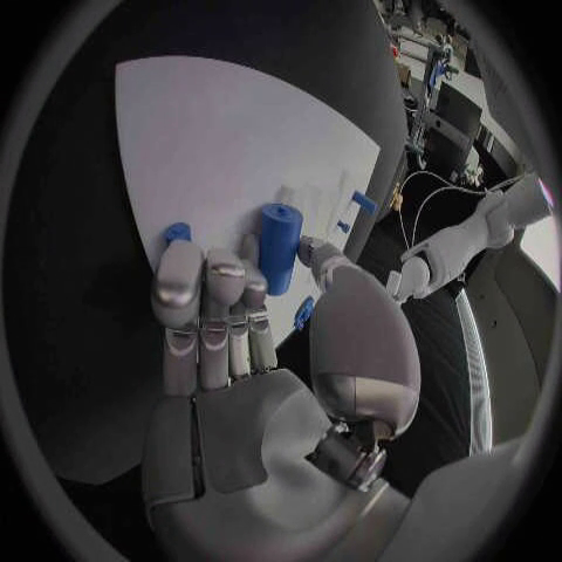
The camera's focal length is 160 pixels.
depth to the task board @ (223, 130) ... 2.8in
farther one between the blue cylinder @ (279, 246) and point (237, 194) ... The blue cylinder @ (279, 246)
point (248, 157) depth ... 3.6in
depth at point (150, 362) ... 4.4in
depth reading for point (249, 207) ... 4.5in
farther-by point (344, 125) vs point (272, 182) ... 0.8in
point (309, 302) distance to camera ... 13.8in
